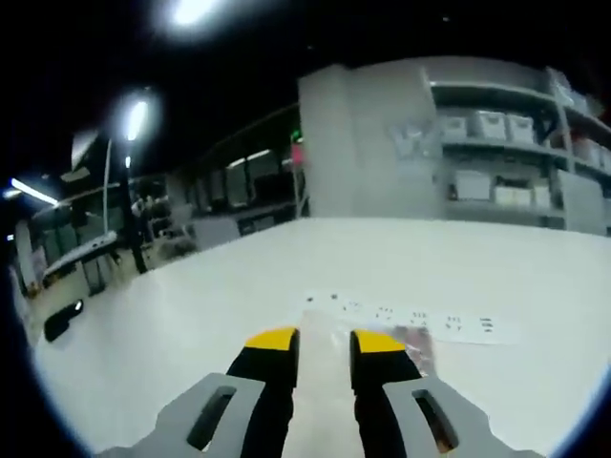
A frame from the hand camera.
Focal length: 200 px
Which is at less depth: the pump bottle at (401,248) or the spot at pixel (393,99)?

pump bottle not visible

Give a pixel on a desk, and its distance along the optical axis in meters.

(191,315), 0.25 m

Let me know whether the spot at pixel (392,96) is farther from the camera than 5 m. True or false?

false

